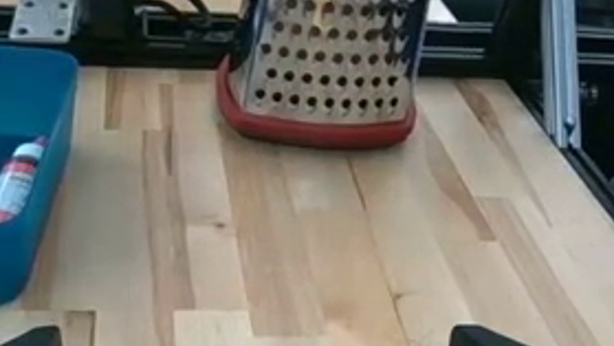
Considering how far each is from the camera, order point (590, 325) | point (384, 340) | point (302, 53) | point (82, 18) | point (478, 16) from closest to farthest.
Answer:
point (384, 340) → point (590, 325) → point (302, 53) → point (82, 18) → point (478, 16)

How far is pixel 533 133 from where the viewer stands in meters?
0.621

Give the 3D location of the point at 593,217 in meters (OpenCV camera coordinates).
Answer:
(0.199, 0.032, 0.537)

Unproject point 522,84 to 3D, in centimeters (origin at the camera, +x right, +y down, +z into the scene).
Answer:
(18.8, -7.7, 67.7)

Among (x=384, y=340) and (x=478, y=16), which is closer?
(x=384, y=340)

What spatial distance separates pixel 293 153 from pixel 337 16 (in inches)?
4.09

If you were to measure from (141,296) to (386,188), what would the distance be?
0.205 m

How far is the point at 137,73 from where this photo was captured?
0.596 meters

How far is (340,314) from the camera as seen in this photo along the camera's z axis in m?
0.417

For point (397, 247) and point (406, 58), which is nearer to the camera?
point (397, 247)

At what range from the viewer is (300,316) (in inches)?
16.12

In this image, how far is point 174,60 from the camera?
2.009 feet

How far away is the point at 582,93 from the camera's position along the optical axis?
0.699 metres

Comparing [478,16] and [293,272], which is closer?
[293,272]

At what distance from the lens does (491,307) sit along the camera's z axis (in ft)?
1.456

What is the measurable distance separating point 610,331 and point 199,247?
0.818 feet

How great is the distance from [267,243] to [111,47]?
0.252 m

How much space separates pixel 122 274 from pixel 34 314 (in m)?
0.058

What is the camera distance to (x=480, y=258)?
0.479 m

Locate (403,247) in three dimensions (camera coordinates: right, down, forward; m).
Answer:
(0.061, 0.049, 0.474)

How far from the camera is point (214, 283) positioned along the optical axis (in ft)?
1.372

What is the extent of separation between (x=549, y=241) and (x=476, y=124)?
143 mm

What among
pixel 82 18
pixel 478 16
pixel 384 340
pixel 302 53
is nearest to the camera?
pixel 384 340
